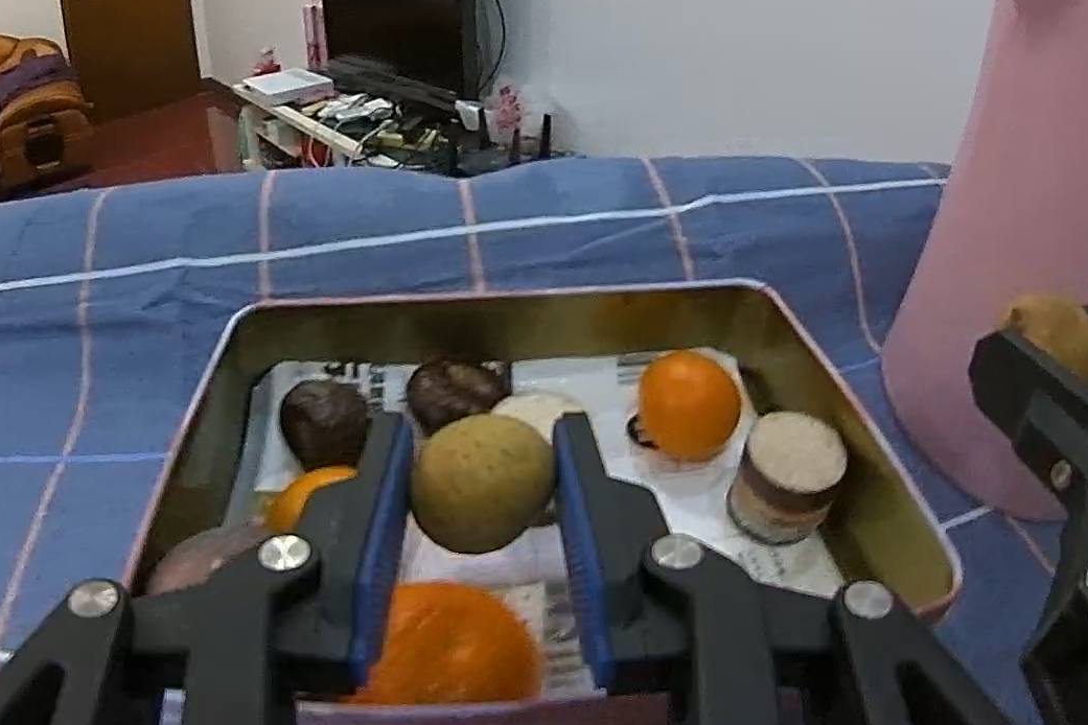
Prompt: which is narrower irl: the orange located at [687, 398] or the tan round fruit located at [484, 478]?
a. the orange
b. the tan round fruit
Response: b. the tan round fruit

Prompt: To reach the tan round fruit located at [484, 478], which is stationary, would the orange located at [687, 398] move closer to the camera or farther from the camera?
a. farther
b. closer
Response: b. closer

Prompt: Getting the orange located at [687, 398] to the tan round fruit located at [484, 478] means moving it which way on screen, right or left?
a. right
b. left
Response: b. left

